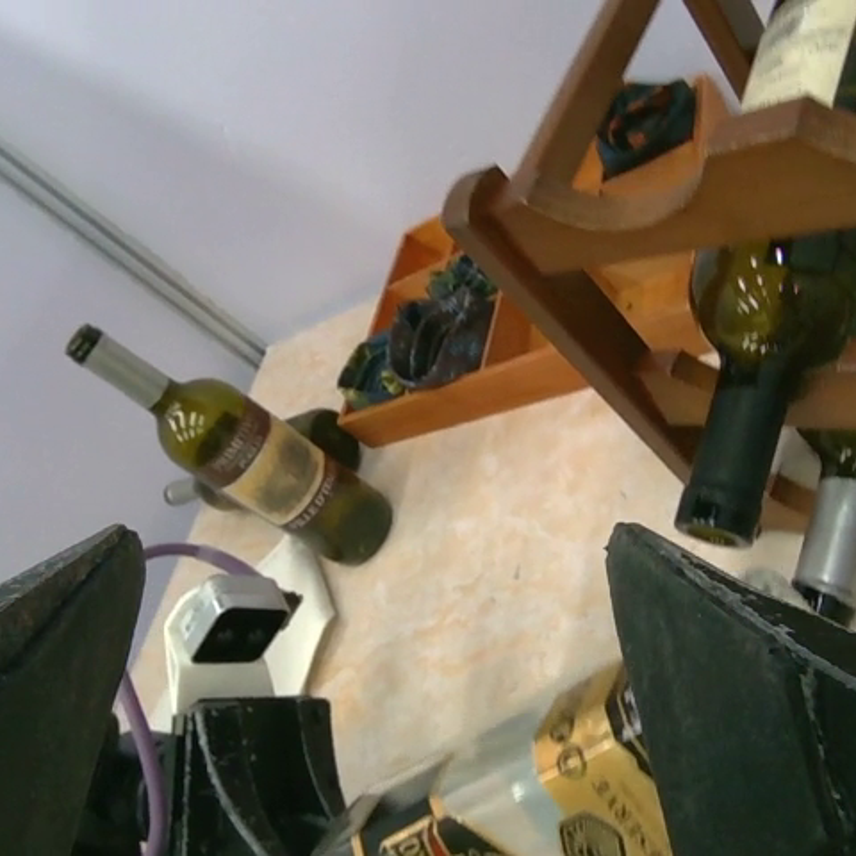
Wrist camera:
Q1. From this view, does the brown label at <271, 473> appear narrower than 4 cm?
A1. No

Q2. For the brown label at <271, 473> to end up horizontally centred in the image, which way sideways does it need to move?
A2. Right

